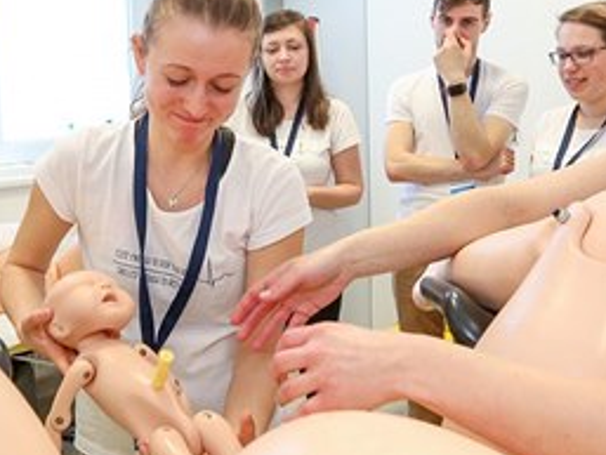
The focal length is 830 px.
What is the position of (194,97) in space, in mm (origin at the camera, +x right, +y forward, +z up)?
(-163, 1224, 195)

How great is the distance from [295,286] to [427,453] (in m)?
0.59

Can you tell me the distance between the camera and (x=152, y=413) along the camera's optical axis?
35.0 inches

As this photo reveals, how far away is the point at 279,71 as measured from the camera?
2.91 m

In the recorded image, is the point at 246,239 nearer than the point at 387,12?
Yes

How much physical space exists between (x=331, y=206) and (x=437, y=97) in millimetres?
545

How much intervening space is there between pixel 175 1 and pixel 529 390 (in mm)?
809

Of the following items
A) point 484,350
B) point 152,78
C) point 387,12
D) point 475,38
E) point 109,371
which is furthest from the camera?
point 387,12

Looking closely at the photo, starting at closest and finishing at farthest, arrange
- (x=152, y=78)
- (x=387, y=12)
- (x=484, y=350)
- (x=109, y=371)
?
(x=484, y=350)
(x=109, y=371)
(x=152, y=78)
(x=387, y=12)

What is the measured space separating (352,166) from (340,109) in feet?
0.70

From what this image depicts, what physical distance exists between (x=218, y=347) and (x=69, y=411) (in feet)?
1.48

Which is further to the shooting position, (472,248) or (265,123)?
(265,123)

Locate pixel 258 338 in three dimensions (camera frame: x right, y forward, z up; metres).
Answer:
(-0.06, 1.16, -0.15)

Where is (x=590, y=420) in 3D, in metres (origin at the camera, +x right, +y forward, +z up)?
(0.22, 0.65, -0.15)

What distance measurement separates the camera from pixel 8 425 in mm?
622

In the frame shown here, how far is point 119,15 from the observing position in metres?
4.72

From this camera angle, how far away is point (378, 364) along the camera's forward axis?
719 millimetres

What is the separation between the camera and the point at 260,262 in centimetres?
134

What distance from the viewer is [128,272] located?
1319 mm

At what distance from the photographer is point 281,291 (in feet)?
3.63

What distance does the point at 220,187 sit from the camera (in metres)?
1.33

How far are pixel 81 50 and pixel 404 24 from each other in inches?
72.2

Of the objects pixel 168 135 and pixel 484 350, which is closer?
pixel 484 350
